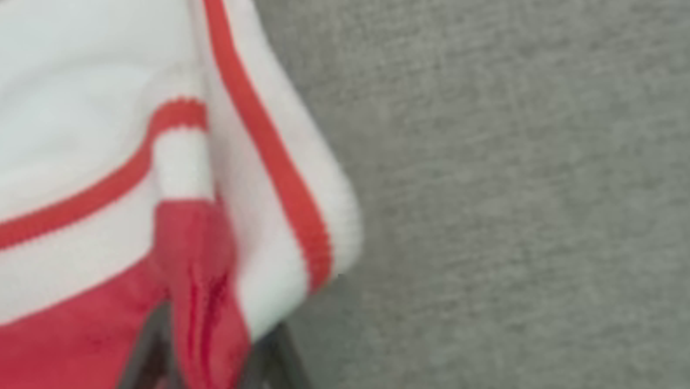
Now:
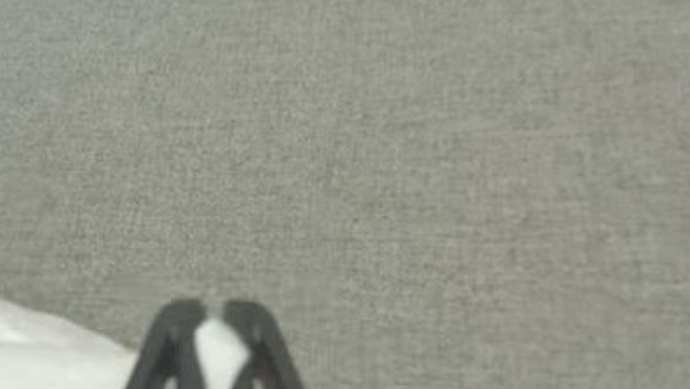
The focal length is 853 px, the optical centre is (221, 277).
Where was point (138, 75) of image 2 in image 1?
out of view
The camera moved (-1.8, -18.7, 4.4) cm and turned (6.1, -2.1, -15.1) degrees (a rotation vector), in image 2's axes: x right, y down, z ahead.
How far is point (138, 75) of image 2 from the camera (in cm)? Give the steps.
Same point in image 1: out of view, so can't triangulate
Depth by eye ≈ 24.8 cm
